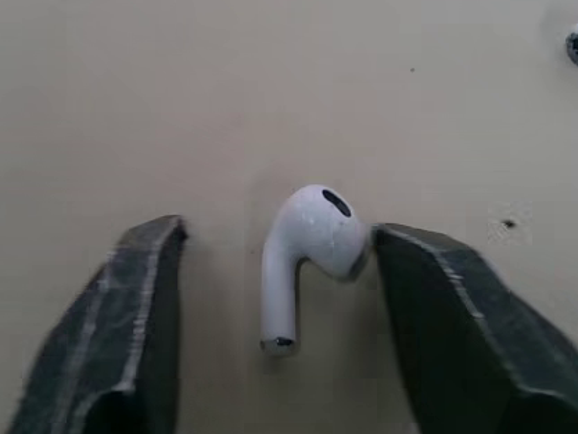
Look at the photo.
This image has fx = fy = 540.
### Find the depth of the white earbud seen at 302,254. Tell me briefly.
The white earbud seen at 302,254 sits about 9.7 centimetres away.

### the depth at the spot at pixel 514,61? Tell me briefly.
Somewhere near 13.4 centimetres.

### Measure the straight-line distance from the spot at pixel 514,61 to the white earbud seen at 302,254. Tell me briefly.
It comes to 7.8 centimetres.

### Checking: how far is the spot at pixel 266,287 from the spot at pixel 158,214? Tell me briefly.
roughly 2.7 centimetres

